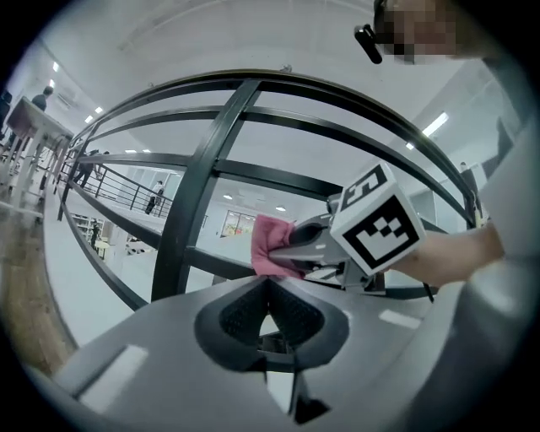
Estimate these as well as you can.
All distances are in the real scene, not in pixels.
From the spot at pixel (306,167) to the spot at pixel (367,154) it is 261 cm.
Between the spot at pixel (214,228) and the spot at pixel (332,145), the one more in the foreground is the spot at pixel (332,145).
The spot at pixel (367,154) is at a depth of 168 cm.
The spot at pixel (161,171) appears at a camera distance of 482 cm.
The spot at pixel (223,207) has a depth from the camera of 745 cm.
The Euclidean distance from the spot at pixel (214,228) to the spot at pixel (332,145) measures 695 cm.
